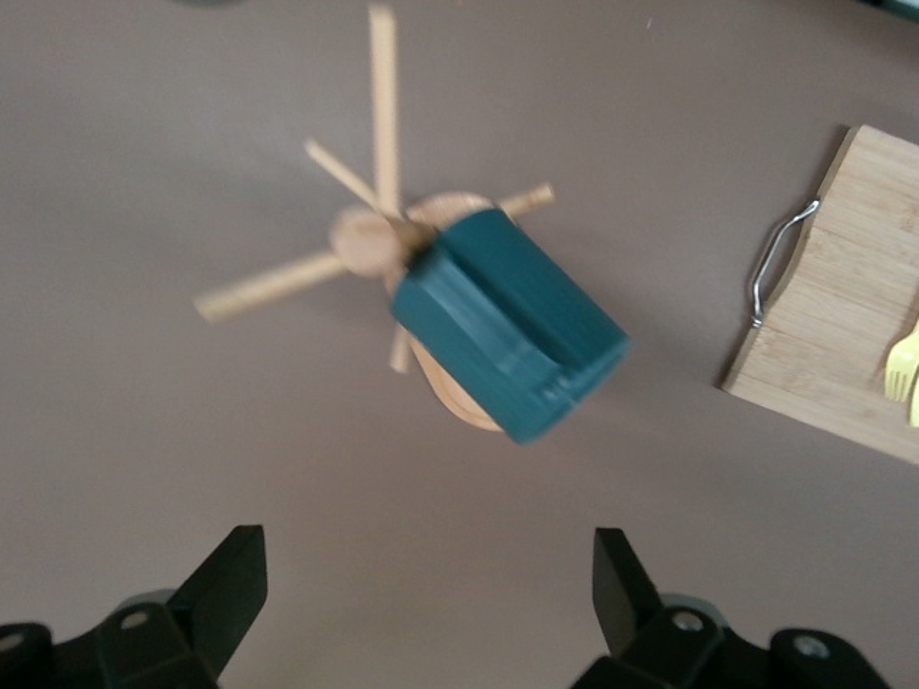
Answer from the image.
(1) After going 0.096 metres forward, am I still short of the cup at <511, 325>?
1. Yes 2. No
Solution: 2.
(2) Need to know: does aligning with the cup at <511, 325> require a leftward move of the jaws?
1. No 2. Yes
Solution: 1.
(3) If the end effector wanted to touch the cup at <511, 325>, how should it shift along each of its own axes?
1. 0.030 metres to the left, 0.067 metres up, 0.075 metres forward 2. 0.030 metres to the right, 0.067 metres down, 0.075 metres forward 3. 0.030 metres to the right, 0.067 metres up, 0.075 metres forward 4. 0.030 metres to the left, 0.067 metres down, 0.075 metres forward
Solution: 3.
